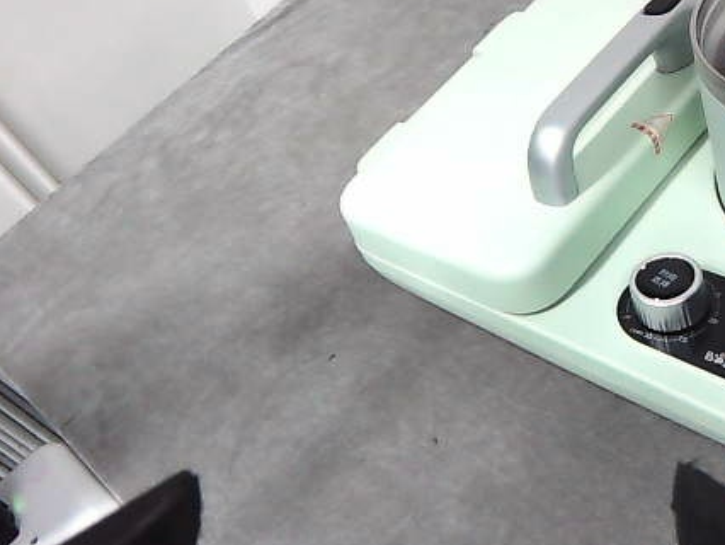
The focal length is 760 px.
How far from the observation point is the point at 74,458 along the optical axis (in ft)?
1.815

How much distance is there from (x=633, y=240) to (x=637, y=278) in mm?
46

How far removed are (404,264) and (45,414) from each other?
1.060 feet

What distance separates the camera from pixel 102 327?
25.52 inches

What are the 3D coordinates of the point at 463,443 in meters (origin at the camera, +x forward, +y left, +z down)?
(0.421, -0.056, 0.096)

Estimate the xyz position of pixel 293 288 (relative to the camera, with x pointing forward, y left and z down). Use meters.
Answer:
(0.577, 0.051, 0.012)

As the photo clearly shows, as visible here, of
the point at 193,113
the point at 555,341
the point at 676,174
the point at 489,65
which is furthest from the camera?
the point at 193,113

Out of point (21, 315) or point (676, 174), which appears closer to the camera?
point (676, 174)

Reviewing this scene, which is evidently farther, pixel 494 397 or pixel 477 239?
pixel 494 397

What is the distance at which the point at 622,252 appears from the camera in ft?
1.281

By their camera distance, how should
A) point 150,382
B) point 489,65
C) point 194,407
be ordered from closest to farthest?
point 489,65, point 194,407, point 150,382

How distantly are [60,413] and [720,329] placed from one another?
473 mm

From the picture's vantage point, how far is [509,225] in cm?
39.5

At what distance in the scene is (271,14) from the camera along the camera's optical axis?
94.3 centimetres

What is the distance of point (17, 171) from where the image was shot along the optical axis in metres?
1.445

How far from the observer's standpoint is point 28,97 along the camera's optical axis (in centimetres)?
141.5

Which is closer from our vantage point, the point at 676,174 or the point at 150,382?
the point at 676,174

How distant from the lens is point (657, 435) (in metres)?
0.373

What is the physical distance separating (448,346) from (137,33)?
3.989ft

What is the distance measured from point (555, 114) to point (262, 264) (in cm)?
30.3

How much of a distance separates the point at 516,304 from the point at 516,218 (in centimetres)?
4.5

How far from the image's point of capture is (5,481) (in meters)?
0.567

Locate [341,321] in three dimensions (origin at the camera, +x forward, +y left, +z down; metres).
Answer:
(0.532, 0.015, 0.034)
